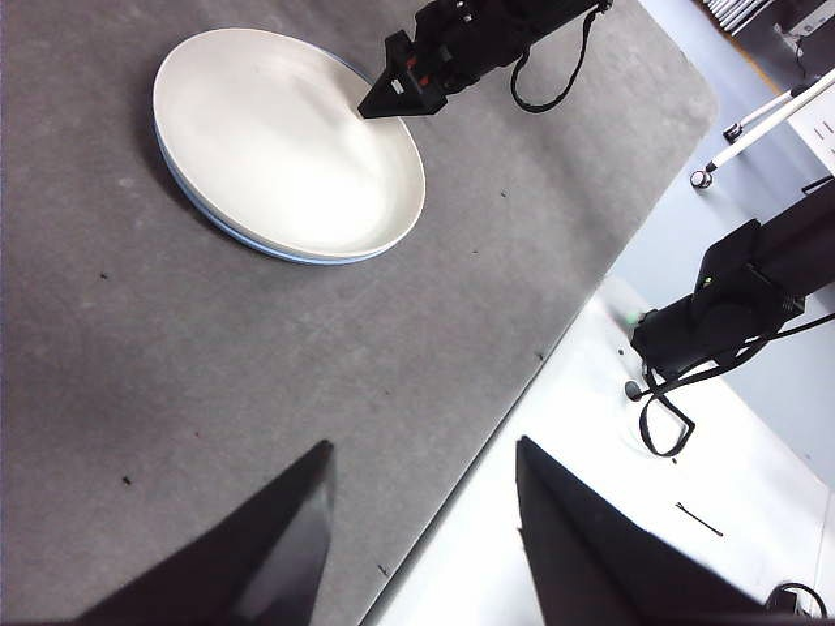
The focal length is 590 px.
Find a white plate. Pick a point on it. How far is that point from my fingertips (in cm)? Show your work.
Where the fingertips would meet: pixel (432, 456), depth ≈ 12.3 cm
White plate: pixel (281, 137), depth ≈ 46.0 cm
Ahead = object depth − fingertip depth = 46.0 − 12.3 = 33.7 cm
Right of the fingertips ≈ -11.4 cm
Down from the fingertips ≈ -16.6 cm
Distance = √(ahead² + right² + down²) = √(33.7² + (-11.4)² + (-16.6)²) = 39.3 cm
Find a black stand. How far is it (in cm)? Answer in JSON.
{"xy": [718, 299], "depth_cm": 46.1}
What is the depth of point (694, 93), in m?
0.851
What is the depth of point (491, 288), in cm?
51.1
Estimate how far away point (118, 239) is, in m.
0.370
